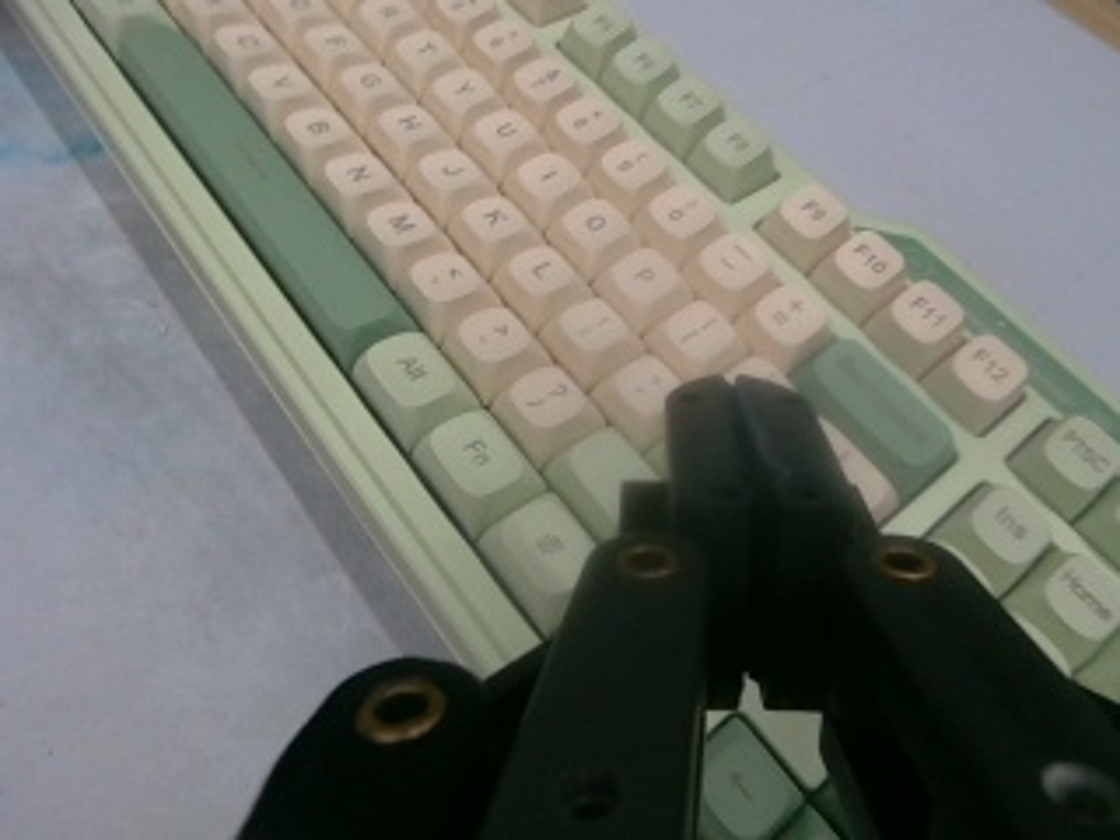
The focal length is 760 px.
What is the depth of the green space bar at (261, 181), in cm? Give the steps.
Physical size ≈ 1.7 cm
Edge pixels: (225, 209), (284, 165)
Size in pixels = √((284 − 225)² + (209 − 165)²) = 74 px
Depth = focal length × physical size ÷ size in pixels = 760 × 1.7 ÷ 74 = 17.5 cm
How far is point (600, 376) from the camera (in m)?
0.163
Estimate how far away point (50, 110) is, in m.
0.210
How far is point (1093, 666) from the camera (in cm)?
14.7
